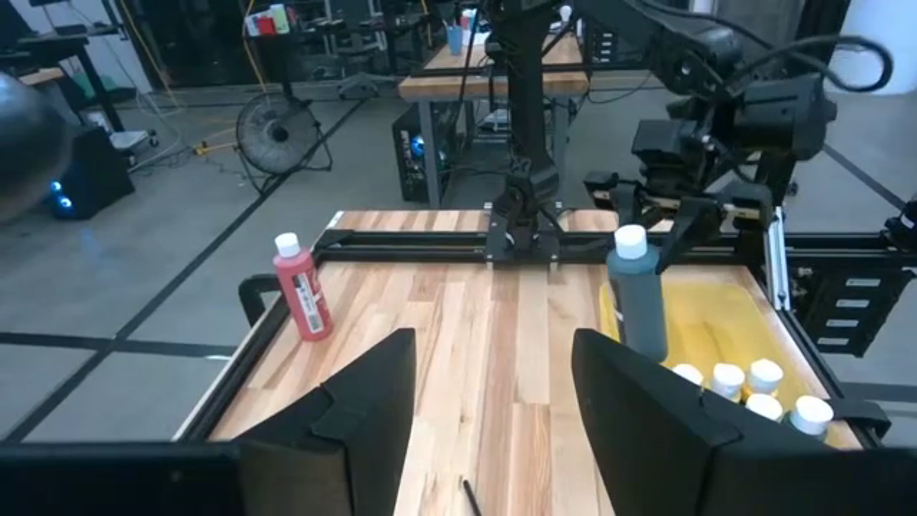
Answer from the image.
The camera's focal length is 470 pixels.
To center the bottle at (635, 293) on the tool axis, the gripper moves 0.16 metres to the right and 0.13 metres down.
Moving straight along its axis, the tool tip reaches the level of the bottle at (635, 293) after 0.33 metres.
